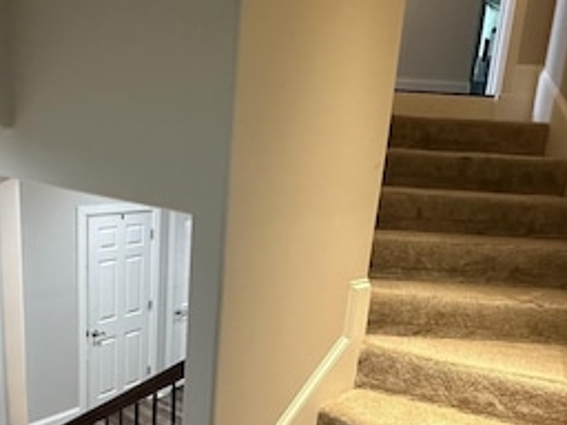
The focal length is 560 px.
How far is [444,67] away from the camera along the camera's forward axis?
456cm

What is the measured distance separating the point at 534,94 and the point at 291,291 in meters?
2.31

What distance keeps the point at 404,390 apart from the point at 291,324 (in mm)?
601

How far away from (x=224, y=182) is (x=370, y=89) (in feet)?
2.47

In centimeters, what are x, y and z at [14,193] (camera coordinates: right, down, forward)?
(-119, -7, 236)

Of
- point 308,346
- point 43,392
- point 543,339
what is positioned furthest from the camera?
point 43,392

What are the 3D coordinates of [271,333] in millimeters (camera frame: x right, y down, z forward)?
(-49, 388, 1732)

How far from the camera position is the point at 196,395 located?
159 cm

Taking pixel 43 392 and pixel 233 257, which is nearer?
pixel 233 257

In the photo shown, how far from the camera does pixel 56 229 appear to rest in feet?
13.9

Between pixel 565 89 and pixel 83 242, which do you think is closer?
pixel 565 89

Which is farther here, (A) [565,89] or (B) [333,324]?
(A) [565,89]

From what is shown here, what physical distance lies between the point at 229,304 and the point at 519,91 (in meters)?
2.59

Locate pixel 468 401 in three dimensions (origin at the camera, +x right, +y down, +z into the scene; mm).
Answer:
(637, 685, 2017)

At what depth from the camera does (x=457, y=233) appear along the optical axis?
2.73m

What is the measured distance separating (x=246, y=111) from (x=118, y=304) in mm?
3816

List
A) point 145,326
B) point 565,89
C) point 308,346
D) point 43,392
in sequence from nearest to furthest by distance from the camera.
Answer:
point 308,346 → point 565,89 → point 43,392 → point 145,326

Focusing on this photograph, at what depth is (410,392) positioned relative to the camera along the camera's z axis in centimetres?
210

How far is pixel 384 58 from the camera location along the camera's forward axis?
2024mm

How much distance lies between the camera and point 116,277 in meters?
4.80

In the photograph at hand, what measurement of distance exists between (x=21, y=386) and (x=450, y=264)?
2.08 meters

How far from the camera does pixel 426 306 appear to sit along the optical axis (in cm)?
227

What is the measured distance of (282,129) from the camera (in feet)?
5.33
